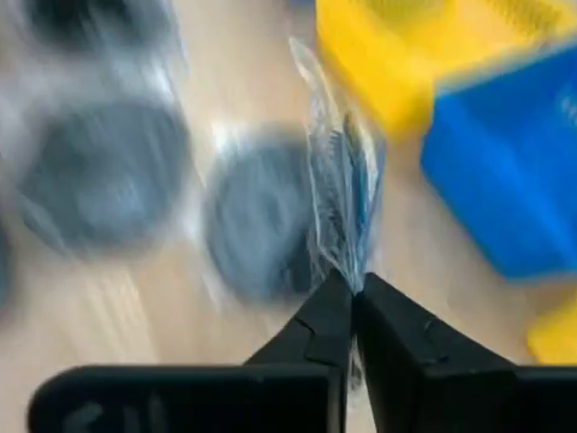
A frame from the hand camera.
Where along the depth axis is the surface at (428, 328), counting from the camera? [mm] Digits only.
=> 69
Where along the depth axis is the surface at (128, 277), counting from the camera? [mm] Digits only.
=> 199
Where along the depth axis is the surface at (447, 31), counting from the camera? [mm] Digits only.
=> 306
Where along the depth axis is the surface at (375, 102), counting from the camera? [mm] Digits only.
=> 265
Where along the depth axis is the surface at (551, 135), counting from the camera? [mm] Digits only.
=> 276
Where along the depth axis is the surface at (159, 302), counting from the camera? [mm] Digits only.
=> 195
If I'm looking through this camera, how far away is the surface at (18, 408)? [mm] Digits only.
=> 167
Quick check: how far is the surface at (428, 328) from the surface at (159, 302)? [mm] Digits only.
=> 156
